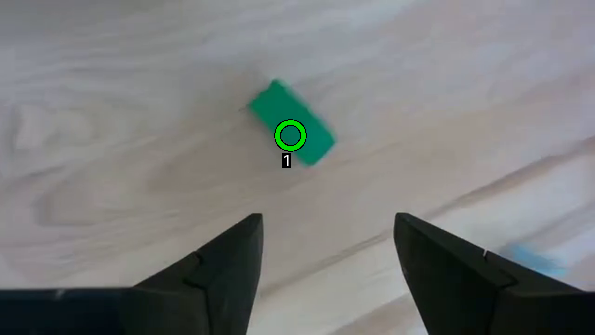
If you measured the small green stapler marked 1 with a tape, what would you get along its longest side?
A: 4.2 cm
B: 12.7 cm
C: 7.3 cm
A
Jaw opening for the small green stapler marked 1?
2.1 cm.
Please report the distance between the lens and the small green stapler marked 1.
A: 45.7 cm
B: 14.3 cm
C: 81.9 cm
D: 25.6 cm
B
